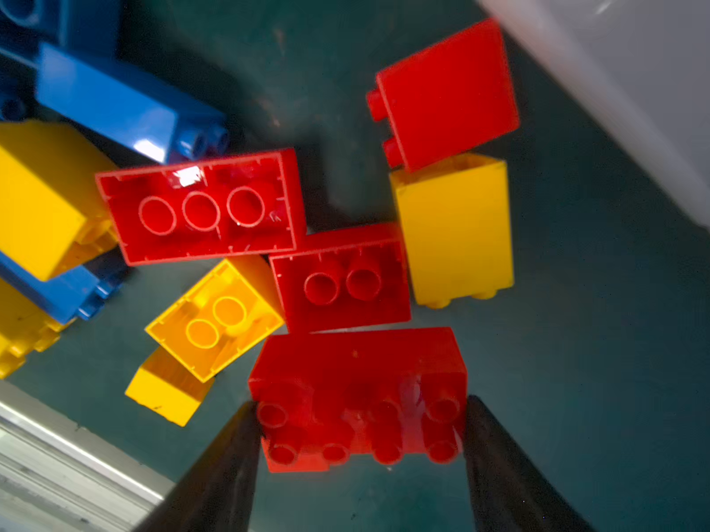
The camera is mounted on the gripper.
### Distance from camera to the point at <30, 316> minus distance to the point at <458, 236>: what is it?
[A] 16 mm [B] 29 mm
B

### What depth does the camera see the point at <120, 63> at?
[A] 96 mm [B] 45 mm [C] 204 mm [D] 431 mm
A

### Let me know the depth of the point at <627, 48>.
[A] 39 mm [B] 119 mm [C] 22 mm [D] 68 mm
D

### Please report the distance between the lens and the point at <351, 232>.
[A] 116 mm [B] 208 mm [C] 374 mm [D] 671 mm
A

